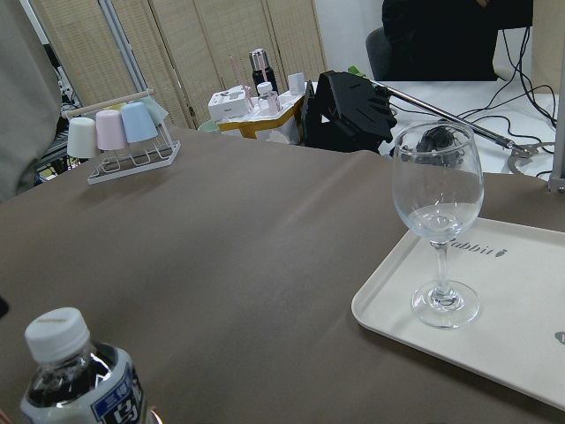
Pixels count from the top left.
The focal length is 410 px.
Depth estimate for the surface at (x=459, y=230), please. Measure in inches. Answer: 14.2 in.
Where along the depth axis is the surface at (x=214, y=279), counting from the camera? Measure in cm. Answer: 58.8 cm.
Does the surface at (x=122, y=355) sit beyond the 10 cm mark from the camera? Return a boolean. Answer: True
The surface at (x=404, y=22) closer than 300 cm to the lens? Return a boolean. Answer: True
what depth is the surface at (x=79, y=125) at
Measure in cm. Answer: 96.7 cm.
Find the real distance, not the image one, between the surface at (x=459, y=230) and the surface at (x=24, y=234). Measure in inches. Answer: 35.7 in.
